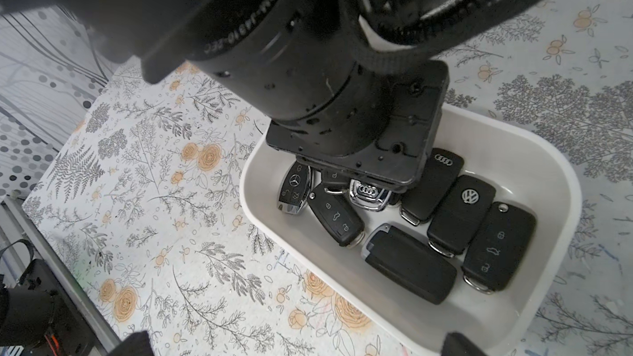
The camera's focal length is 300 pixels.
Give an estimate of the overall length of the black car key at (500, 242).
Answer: Approximately 2.7in.
